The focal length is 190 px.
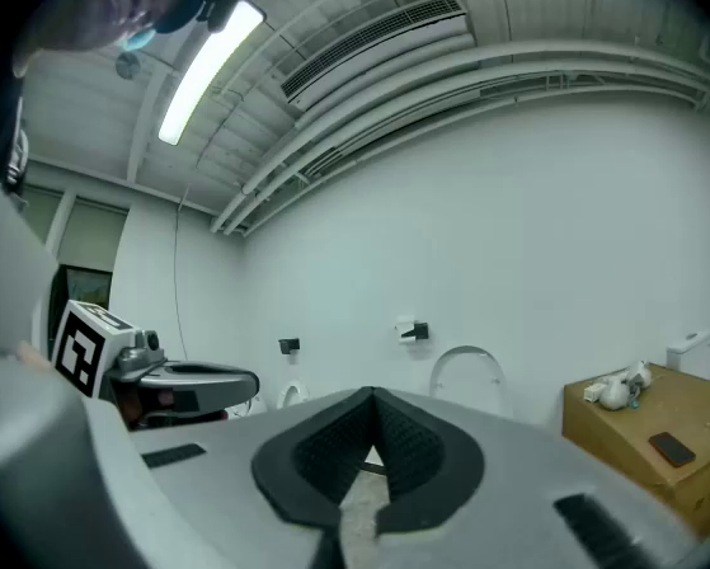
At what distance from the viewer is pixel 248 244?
2.525m

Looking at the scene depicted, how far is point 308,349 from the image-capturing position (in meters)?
1.579

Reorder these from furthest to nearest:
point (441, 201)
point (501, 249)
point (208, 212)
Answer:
point (208, 212)
point (441, 201)
point (501, 249)

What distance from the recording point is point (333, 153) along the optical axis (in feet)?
5.059

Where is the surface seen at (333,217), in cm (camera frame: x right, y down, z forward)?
(-19.4, -58.6, 163.8)

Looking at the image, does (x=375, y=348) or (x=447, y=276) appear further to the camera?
(x=375, y=348)

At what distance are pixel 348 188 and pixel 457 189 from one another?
922 millimetres

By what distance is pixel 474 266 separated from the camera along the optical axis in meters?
0.963

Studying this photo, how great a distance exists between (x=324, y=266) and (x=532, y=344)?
1.536m

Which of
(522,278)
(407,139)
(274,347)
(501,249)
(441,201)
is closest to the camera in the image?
(522,278)

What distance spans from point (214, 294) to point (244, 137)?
1.768 m

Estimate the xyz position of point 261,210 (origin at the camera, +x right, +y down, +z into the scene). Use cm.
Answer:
(-133.8, -105.0, 251.0)

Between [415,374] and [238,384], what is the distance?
1.099m

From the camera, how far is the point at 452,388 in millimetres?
752

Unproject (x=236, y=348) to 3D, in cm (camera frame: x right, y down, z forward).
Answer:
(-148.1, 78.1, 213.4)

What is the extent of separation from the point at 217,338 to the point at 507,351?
107.56 inches

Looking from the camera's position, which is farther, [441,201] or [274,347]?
[274,347]

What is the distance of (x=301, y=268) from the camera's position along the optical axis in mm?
1763

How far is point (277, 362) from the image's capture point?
5.893 ft

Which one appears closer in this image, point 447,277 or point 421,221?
point 447,277

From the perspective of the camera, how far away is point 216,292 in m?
2.126

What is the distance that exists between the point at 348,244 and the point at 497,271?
1.055 metres

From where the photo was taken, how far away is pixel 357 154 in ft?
4.991
